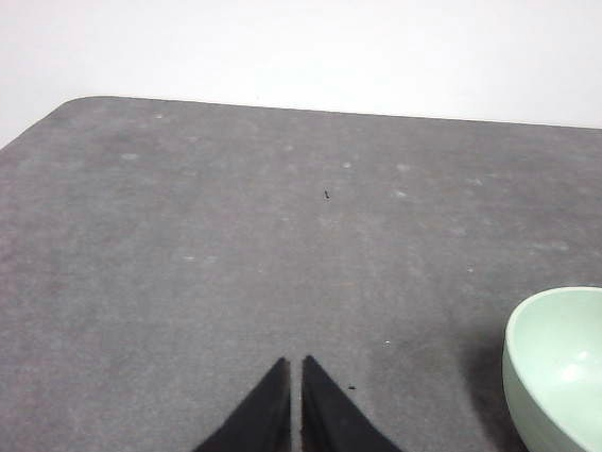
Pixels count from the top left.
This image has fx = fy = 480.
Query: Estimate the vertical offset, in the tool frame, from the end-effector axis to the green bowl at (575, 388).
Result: 94 mm down
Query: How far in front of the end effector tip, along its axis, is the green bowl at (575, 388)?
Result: 124 mm
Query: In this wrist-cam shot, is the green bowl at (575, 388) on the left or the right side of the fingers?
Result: right
